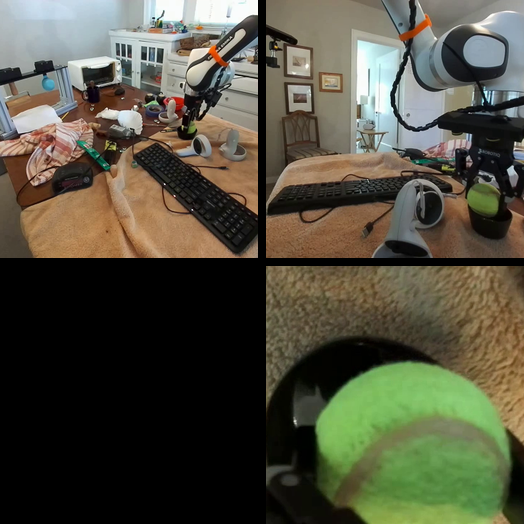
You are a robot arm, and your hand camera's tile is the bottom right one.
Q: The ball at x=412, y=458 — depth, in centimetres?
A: Around 13.2 centimetres
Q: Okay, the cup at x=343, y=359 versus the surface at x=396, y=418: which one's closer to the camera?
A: The surface at x=396, y=418
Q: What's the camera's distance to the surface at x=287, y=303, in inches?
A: Around 7.3 inches
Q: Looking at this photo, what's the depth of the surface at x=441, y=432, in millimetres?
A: Around 134 millimetres
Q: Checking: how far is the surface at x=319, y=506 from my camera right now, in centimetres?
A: Around 10.3 centimetres
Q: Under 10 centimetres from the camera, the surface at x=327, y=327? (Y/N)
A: N
